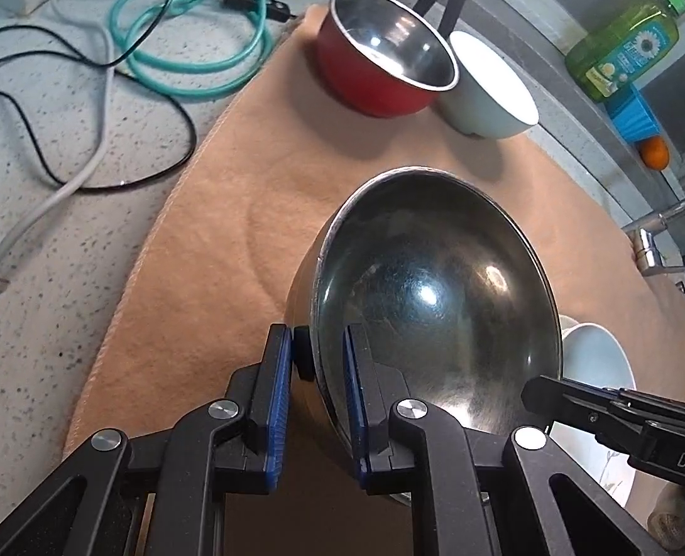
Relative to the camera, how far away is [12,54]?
0.572ft

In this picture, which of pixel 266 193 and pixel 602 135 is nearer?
pixel 266 193

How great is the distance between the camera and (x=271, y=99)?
231 millimetres

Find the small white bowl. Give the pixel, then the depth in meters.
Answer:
[489,88], 0.277 meters

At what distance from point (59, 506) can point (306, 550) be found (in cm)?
16.1

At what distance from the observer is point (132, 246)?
20.0cm

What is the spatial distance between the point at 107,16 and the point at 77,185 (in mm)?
191

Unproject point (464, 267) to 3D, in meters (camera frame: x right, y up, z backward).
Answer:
(0.061, 0.004, -0.188)

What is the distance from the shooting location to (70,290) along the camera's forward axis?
17.4cm

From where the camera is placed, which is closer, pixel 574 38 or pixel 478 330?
pixel 478 330

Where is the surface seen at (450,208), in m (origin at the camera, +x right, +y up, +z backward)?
(0.053, 0.033, -0.180)

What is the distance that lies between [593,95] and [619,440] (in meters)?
0.560

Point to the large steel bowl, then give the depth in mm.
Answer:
[433,296], 181 mm

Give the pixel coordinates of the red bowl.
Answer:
(386,60)

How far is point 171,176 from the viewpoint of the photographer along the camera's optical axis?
0.732 feet

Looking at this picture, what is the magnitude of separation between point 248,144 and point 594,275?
0.394m

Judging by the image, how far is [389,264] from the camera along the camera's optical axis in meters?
0.173

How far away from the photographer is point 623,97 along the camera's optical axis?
474 mm

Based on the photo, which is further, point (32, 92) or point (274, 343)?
point (32, 92)

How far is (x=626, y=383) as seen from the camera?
26.3cm
